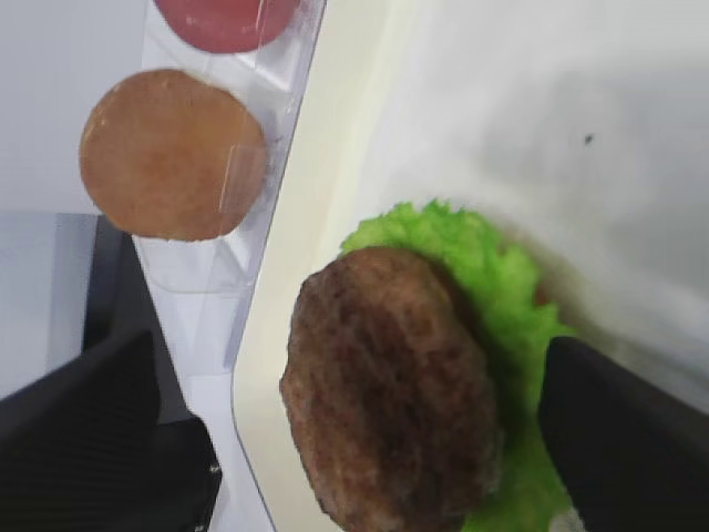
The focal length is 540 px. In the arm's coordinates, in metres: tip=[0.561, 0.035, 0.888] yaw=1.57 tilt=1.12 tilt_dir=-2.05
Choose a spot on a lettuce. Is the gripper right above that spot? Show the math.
Lettuce: pixel (495, 274)
Going straight down, the gripper lands at: (439, 353)
Offset right in the picture ≈ 0.002 m
Offset up in the picture ≈ 0.020 m
Picture right, in the arm's axes = (cos(yaw), sin(yaw)) = (cos(1.57), sin(1.57)) = (0.001, 1.000)
Picture up, in the arm's axes = (-sin(yaw), cos(yaw)) = (-1.000, 0.001)
Move = offset right × picture right + offset up × picture up = 0.002 × (0.001, 1.000) + 0.020 × (-1.000, 0.001) = (-0.020, 0.002) m
Goal = tip + move = (0.561, 0.035) + (-0.020, 0.002) = (0.541, 0.037) m
Distance to move = √((-0.020)² + 0.002²) = 0.02010 m
Lined up (within 0.02 m)? 0.02010 ≥ 0.02, so no
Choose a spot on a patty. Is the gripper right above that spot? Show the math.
Patty: pixel (388, 392)
Going straight down, the gripper lands at: (439, 353)
Offset right in the picture ≈ -0.016 m
Offset up in the picture ≈ -0.012 m
Picture right, in the arm's axes = (cos(yaw), sin(yaw)) = (cos(1.57), sin(1.57)) = (0.001, 1.000)
Picture up, in the arm's axes = (-sin(yaw), cos(yaw)) = (-1.000, 0.001)
Move = offset right × picture right + offset up × picture up = -0.016 × (0.001, 1.000) + (-0.012) × (-1.000, 0.001) = (0.012, -0.016) m
Goal = tip + move = (0.561, 0.035) + (0.012, -0.016) = (0.573, 0.019) m
Distance to move = √(0.012² + (-0.016)²) = 0.02000 m
Lined up (within 0.02 m)? 0.02000 ≥ 0.02, so no
